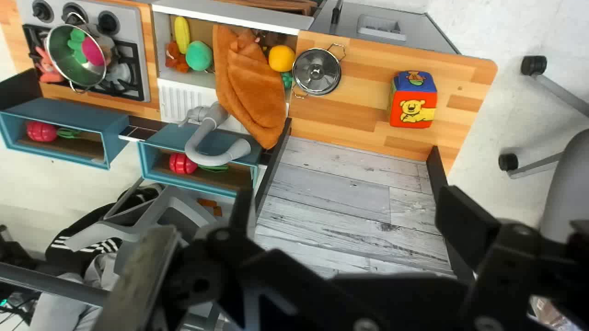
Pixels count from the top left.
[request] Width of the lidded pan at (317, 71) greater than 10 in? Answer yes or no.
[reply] No.
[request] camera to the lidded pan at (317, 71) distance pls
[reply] 27.5 in.
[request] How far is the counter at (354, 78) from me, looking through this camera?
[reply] 28.5 in.
